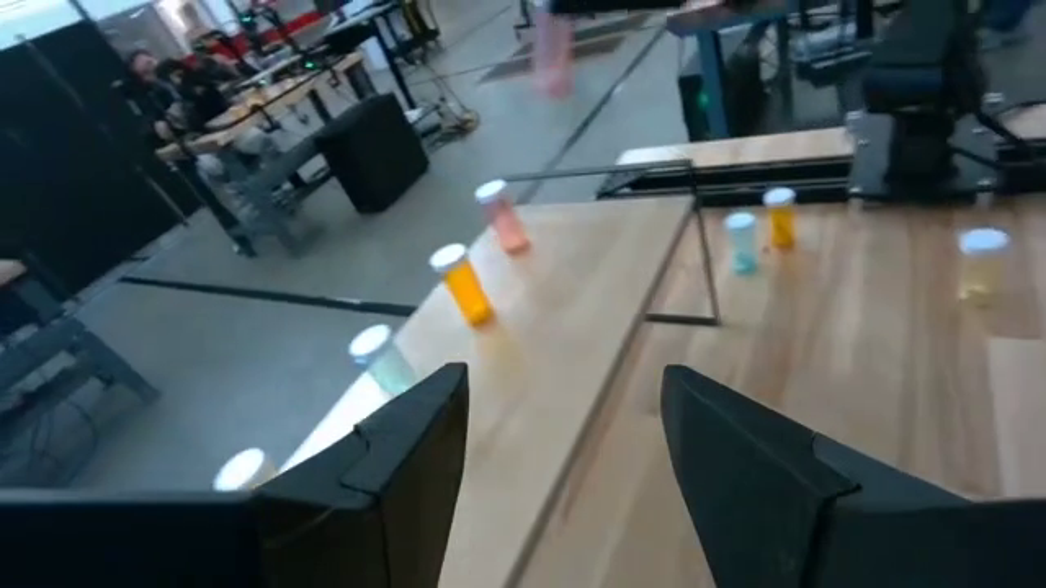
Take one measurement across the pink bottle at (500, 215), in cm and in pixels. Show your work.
Actual span ~ 6.7 cm
Opposite edges: (487, 182), (516, 252)
Apparent span = sqrt((516 - 487)**2 + (252 - 182)**2) = 76 px
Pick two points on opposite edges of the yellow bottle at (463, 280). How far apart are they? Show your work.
Actual span ~ 6.4 cm
Opposite edges: (443, 248), (488, 318)
Apparent span = sqrt((488 - 443)**2 + (318 - 248)**2) = 83 px
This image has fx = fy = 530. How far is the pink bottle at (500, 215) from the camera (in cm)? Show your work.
Depth = focal length * actual span / apparent span = 530 * 6.7 / 76 = 46.7 cm
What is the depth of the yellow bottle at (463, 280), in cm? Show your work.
Depth = focal length * actual span / apparent span = 530 * 6.4 / 83 = 40.9 cm
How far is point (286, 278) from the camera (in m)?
3.220
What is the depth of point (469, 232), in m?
2.800
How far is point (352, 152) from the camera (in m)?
3.257
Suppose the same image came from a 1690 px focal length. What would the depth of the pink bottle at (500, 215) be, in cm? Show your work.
Depth = focal length * actual span / apparent span = 1690 * 6.7 / 76 = 149.0 cm
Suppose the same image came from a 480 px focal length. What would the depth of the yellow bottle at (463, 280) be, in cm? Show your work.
Depth = focal length * actual span / apparent span = 480 * 6.4 / 83 = 37.0 cm
